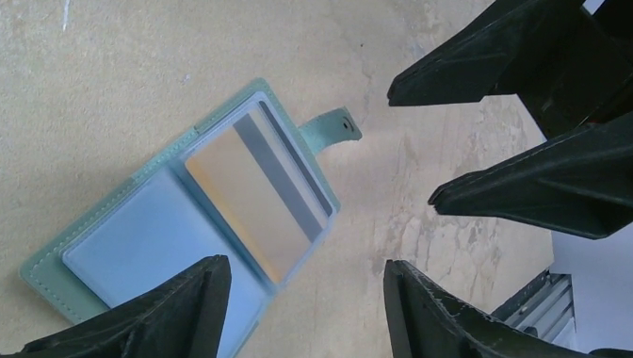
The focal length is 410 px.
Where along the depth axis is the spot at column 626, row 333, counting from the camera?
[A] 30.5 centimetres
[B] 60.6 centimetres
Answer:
[B] 60.6 centimetres
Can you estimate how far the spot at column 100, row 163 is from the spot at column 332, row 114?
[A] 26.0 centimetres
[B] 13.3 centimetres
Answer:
[B] 13.3 centimetres
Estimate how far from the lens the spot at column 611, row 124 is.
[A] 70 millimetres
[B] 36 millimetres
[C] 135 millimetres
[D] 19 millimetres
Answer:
[C] 135 millimetres
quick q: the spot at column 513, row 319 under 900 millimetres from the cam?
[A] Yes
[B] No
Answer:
[A] Yes
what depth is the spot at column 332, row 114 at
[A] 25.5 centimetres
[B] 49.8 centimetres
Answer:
[A] 25.5 centimetres
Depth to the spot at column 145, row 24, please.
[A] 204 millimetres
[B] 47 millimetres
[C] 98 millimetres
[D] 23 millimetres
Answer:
[A] 204 millimetres
